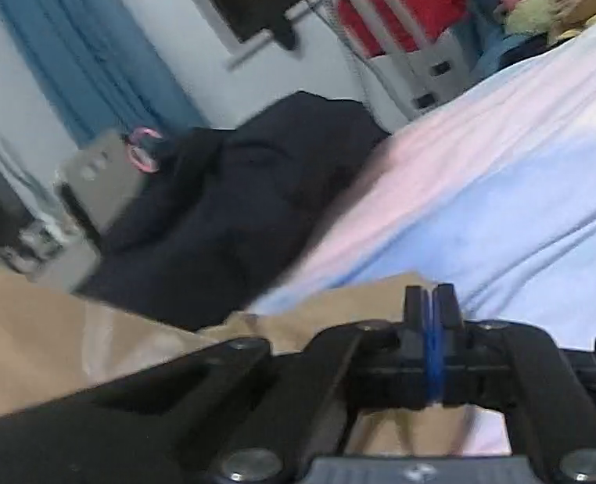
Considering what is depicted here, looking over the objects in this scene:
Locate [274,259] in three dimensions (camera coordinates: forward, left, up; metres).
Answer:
(0.645, 0.026, -0.019)

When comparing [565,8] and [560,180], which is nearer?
[560,180]

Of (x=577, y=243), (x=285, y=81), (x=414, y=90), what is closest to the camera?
(x=577, y=243)

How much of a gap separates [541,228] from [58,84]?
7.551 feet

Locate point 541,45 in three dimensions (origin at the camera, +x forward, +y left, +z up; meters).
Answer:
(1.237, -0.573, 0.466)

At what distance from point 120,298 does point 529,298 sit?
0.438 m

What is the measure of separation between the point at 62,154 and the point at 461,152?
2089mm

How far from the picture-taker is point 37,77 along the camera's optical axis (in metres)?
2.268

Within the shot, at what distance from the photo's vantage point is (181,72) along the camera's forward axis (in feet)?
7.120

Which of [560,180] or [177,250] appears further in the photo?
[177,250]

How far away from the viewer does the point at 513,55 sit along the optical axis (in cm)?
132.5

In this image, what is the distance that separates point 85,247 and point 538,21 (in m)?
1.366

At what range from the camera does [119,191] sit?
1.674 m

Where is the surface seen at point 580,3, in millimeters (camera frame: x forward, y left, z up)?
(1092, -614, 525)

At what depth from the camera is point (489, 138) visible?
1.934 ft

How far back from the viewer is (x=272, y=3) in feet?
6.370

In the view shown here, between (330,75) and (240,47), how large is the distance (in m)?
0.377

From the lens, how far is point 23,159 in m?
2.136

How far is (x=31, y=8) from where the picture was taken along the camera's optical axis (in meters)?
2.097

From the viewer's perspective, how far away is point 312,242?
0.693 metres

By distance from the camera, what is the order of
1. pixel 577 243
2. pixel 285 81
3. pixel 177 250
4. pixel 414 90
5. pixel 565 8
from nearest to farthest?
pixel 577 243
pixel 177 250
pixel 565 8
pixel 414 90
pixel 285 81

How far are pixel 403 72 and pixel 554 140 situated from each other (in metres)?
1.008

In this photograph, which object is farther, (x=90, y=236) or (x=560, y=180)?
(x=90, y=236)
